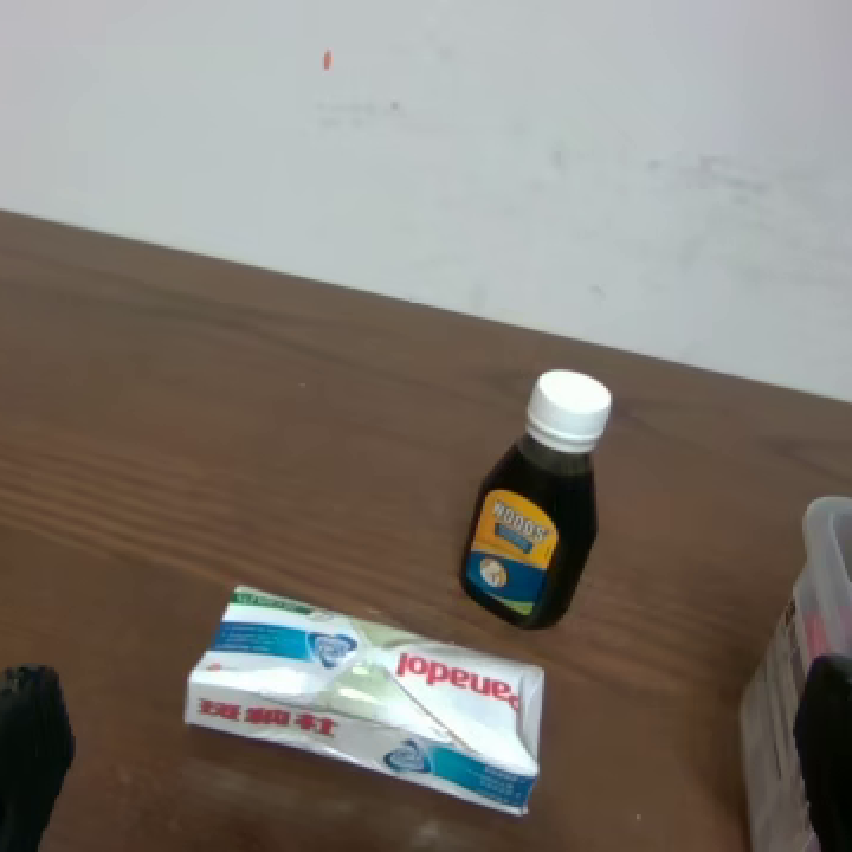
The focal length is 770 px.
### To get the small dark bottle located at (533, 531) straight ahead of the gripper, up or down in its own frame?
down

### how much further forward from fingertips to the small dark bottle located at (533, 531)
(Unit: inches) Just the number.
8

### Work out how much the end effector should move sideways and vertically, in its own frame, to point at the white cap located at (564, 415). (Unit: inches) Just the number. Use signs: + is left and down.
(-2, 2)

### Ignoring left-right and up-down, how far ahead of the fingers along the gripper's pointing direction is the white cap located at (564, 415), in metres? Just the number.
0.19

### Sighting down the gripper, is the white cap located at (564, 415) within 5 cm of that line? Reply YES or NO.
NO.

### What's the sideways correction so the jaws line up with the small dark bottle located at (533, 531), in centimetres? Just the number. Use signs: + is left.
-5

